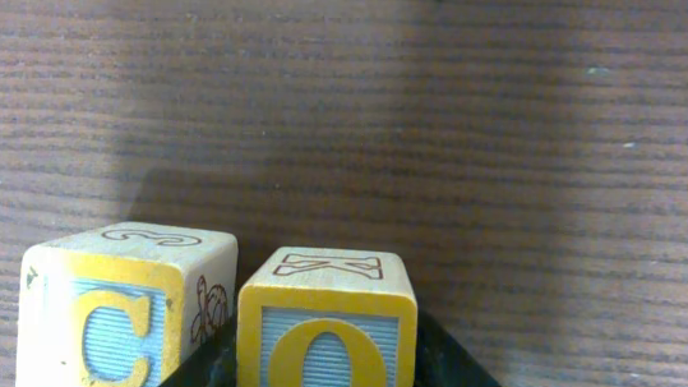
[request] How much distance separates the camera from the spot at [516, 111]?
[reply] 9.3cm
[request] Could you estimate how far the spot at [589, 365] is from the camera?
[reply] 9.7cm
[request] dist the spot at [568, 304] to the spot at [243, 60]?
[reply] 9.3cm
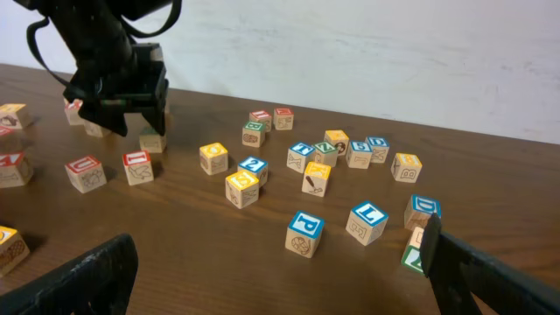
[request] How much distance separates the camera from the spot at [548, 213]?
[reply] 38.4cm
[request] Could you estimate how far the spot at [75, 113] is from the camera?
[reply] 46.3cm
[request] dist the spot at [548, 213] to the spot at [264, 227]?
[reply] 38.9cm
